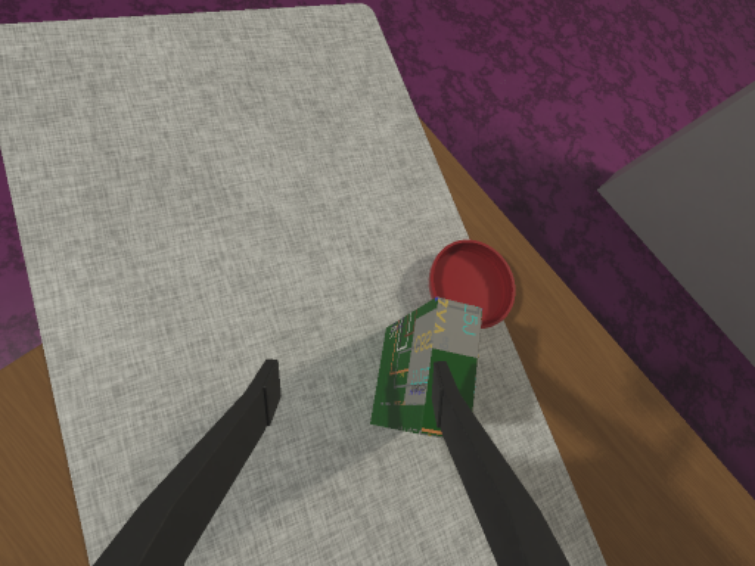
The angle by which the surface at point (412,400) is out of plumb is 0 degrees.
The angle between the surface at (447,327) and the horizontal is 0 degrees.
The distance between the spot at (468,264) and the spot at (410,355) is 137 millimetres.
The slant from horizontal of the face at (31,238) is 0 degrees.
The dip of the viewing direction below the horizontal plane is 68 degrees.
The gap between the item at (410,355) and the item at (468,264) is 22 millimetres.
